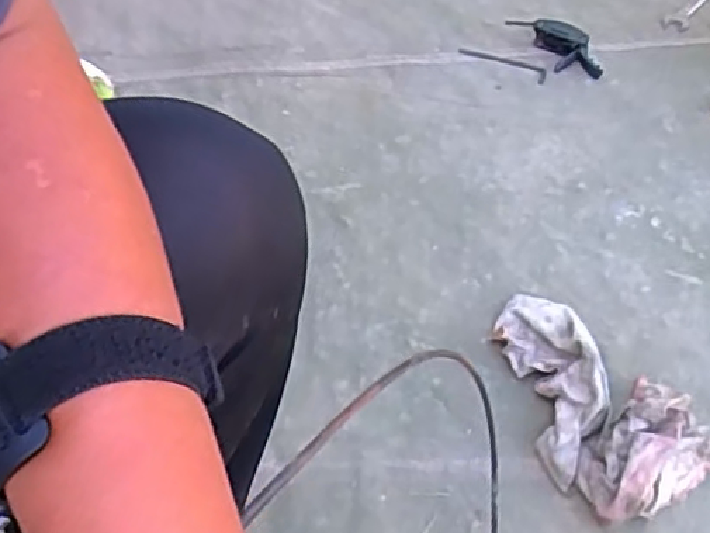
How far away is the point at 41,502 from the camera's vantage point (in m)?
0.212

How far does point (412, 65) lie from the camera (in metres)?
1.165

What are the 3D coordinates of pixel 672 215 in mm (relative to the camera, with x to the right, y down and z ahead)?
(370, -60, 936)

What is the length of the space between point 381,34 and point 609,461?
752 mm

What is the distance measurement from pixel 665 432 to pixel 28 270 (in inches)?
24.90

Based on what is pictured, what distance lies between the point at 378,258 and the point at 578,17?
1.831 ft

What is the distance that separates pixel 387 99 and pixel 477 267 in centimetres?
34.4

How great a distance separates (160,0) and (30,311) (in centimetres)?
119.1

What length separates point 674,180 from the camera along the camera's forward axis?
97.9 cm

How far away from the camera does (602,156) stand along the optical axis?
1015 millimetres

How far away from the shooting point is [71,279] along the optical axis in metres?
0.236

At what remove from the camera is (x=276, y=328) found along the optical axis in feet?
1.248

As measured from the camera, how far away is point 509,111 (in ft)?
3.558

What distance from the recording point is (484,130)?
1.053m

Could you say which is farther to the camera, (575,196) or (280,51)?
(280,51)

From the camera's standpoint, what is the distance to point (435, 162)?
101.6cm

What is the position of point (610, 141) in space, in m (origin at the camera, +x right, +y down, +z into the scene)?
(0.331, -0.162, 1.035)

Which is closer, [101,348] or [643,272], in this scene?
[101,348]

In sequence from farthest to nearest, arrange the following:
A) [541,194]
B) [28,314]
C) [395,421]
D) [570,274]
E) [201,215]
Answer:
[541,194]
[570,274]
[395,421]
[201,215]
[28,314]

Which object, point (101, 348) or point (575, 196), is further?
point (575, 196)

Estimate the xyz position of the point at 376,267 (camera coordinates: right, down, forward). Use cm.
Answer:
(2.4, 0.1, 90.1)

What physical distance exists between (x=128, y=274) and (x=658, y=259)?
30.36 inches

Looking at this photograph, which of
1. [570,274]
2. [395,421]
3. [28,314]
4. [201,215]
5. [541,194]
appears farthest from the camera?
[541,194]
